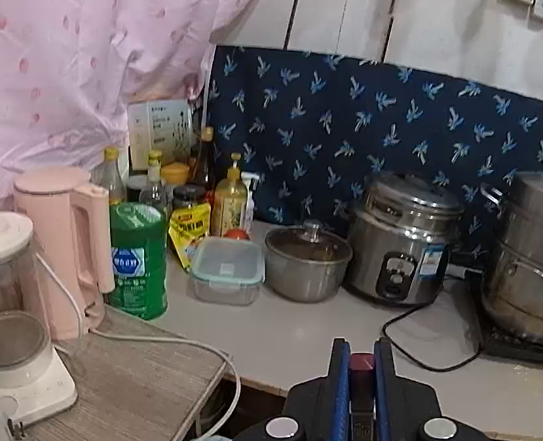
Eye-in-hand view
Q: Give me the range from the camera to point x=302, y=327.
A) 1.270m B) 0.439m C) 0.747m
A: C)
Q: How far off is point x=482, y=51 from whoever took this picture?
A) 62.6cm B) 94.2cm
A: B)
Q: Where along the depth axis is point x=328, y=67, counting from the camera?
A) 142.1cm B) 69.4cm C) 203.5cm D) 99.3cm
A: D)
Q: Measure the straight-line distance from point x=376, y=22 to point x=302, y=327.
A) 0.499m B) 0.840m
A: B)
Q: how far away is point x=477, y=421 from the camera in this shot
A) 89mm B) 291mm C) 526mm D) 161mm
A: C)
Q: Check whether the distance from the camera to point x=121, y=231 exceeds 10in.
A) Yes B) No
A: A)
